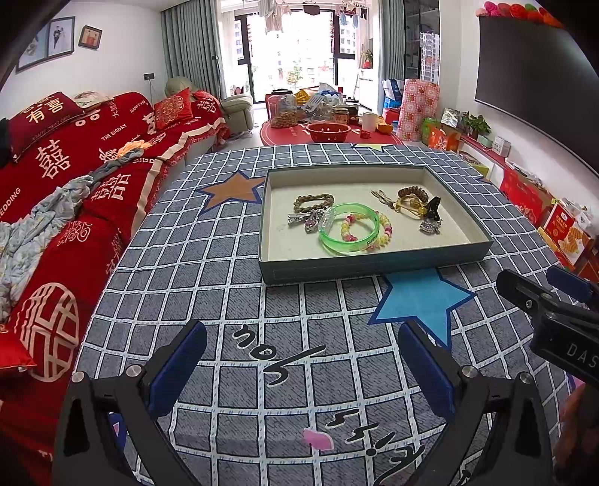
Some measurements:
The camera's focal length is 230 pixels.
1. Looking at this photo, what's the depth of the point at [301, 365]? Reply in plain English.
The point at [301, 365] appears at a camera distance of 17.7 centimetres.
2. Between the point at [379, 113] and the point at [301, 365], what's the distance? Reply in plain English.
The 3D distance between the point at [379, 113] and the point at [301, 365] comes to 367.8 centimetres.
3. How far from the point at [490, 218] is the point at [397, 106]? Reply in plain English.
The actual distance between the point at [397, 106] and the point at [490, 218] is close to 297.5 centimetres.
